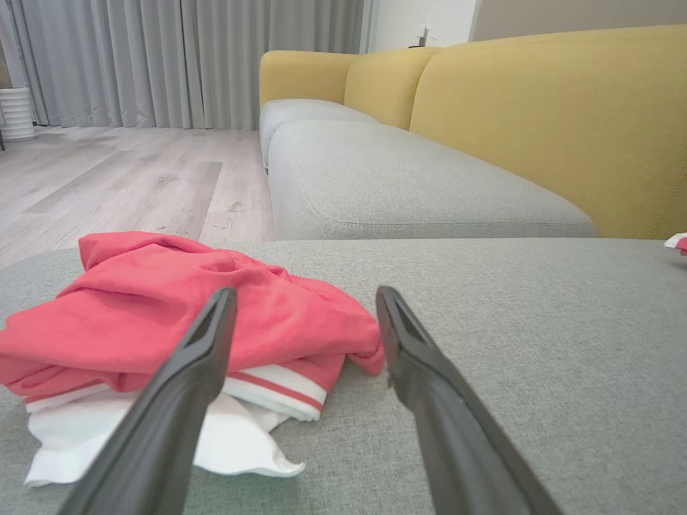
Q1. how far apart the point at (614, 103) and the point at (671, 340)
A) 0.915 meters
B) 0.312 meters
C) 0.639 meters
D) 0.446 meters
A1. C)

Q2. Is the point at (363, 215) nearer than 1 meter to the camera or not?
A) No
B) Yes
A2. B)

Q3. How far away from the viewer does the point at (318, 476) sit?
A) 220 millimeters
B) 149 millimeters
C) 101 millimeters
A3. B)

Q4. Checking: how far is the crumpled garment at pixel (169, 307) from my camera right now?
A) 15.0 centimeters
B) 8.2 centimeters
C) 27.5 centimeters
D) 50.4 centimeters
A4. A)

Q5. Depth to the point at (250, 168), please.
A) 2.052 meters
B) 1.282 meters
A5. A)

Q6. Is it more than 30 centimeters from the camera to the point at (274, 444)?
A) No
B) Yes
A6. A)

